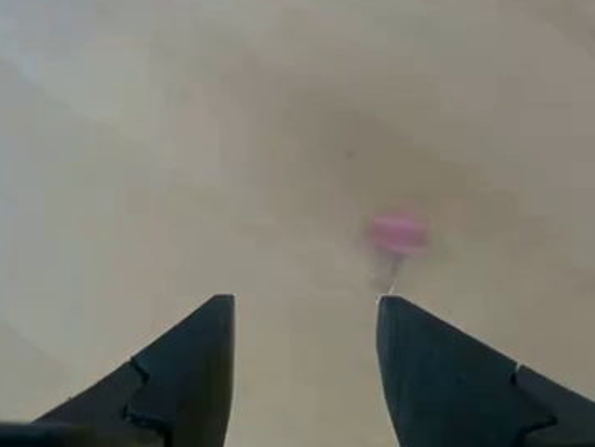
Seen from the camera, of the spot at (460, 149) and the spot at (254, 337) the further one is the spot at (254, 337).
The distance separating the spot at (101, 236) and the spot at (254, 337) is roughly 67 mm.
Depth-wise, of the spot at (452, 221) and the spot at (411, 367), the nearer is the spot at (411, 367).
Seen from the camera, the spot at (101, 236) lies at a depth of 190 mm.
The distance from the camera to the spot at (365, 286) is 178 mm.
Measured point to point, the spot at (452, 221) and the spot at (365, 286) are 34 mm apart.
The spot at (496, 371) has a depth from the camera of 73 mm.
